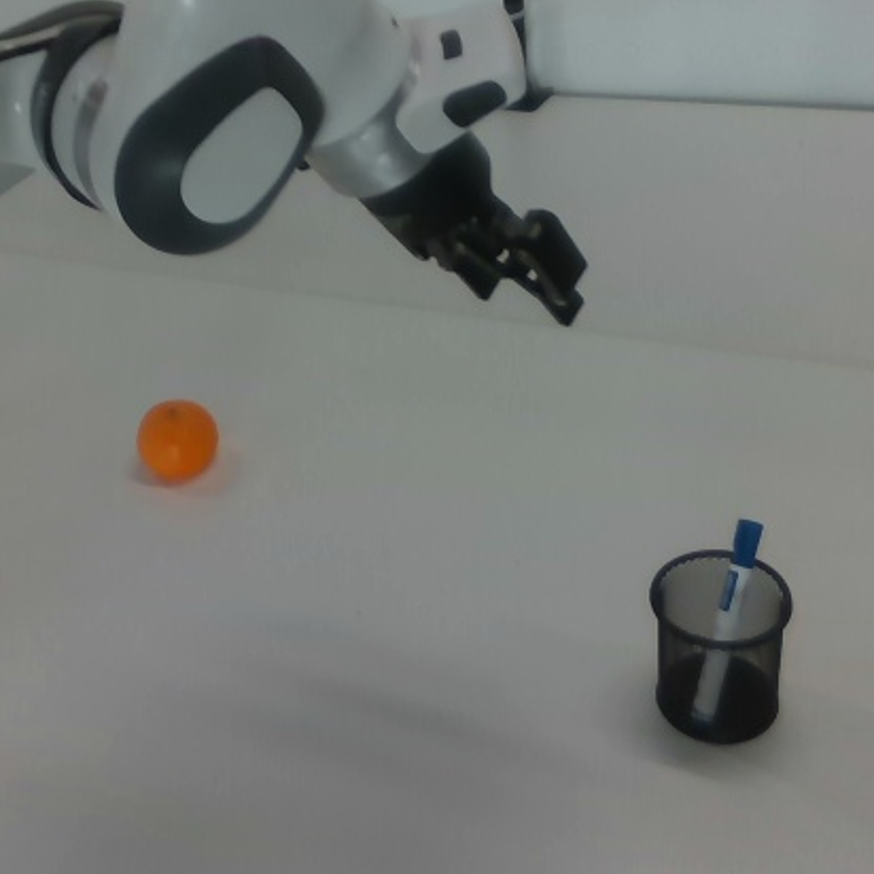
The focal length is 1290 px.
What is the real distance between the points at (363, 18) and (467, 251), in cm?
17.5
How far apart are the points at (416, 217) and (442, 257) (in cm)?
8.9
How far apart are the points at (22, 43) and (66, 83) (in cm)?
4.9
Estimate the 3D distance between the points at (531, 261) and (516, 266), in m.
0.032
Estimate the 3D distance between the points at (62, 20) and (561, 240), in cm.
30.1
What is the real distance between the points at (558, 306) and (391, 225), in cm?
12.9
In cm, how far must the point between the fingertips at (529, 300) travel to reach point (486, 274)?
3.6
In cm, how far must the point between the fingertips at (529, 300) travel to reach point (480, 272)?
3.8
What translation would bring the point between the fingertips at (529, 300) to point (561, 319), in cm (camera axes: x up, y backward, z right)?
-1.4, 3.7, 1.4
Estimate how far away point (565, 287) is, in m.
0.754
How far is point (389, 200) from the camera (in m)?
0.710
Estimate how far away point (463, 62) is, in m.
0.663
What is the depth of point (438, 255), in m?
0.806
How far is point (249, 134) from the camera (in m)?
0.603
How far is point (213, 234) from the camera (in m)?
0.627
